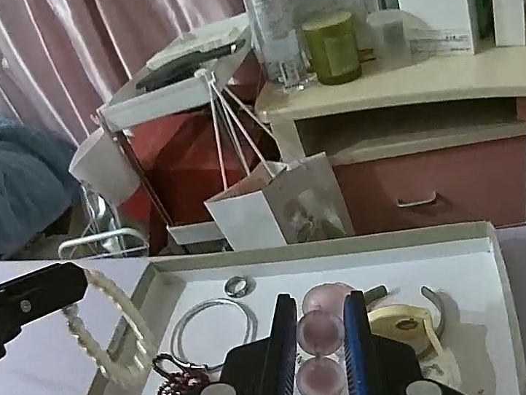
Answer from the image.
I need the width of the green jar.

72mm

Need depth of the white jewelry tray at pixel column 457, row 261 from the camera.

324mm

